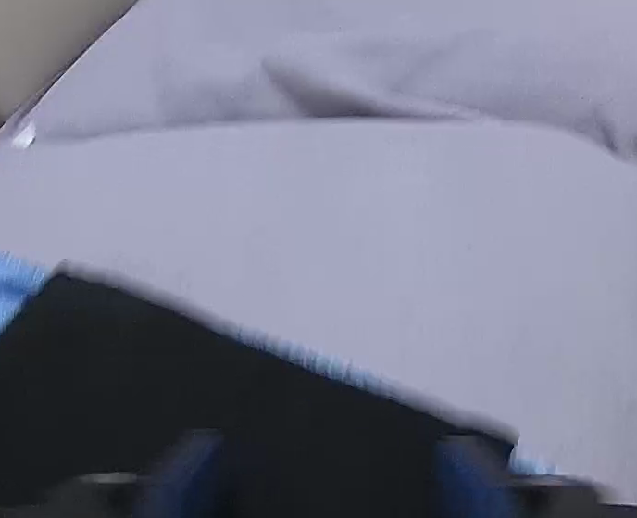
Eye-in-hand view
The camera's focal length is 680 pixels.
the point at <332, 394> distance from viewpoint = 20.0 cm
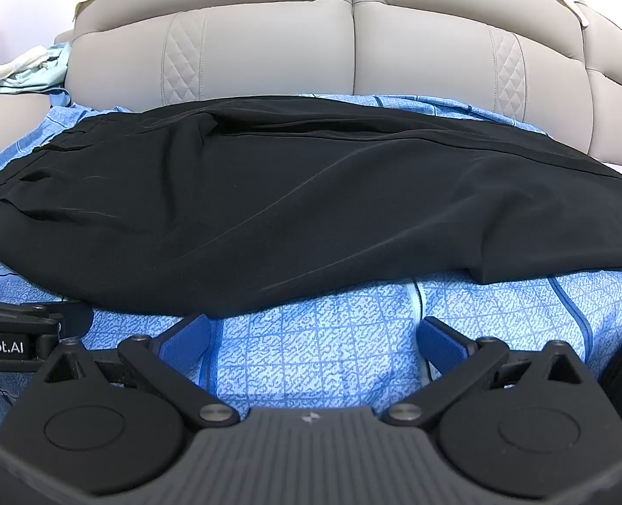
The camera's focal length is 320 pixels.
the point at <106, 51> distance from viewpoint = 51.0 cm
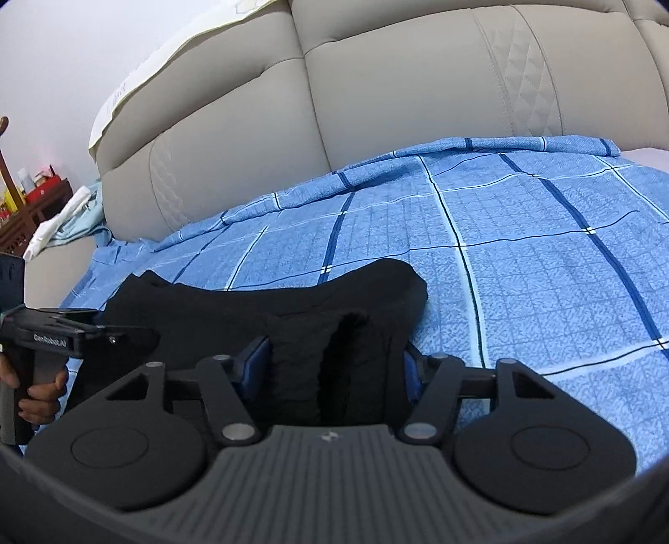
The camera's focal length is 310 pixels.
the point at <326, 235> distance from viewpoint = 30.2 cm
